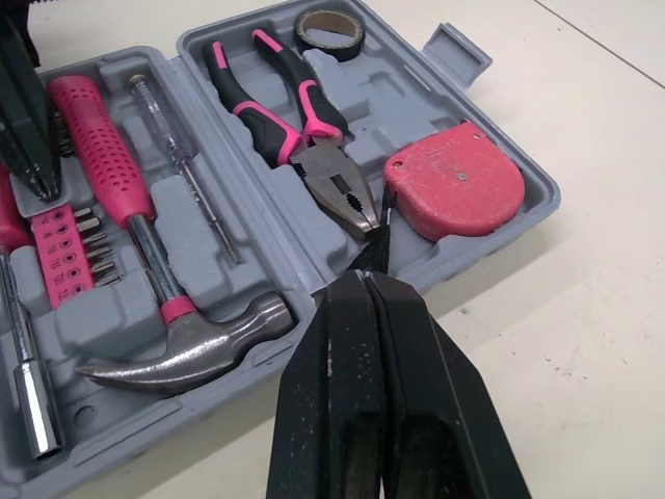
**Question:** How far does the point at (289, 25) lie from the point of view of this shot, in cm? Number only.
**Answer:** 24.7

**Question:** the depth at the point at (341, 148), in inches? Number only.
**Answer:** 7.9

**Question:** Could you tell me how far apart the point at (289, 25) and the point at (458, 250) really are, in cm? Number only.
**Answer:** 17.7

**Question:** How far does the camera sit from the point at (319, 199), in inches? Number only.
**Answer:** 7.2

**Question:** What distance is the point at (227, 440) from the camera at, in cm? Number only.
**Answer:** 14.6

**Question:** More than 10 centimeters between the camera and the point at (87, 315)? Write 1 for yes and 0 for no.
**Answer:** 1

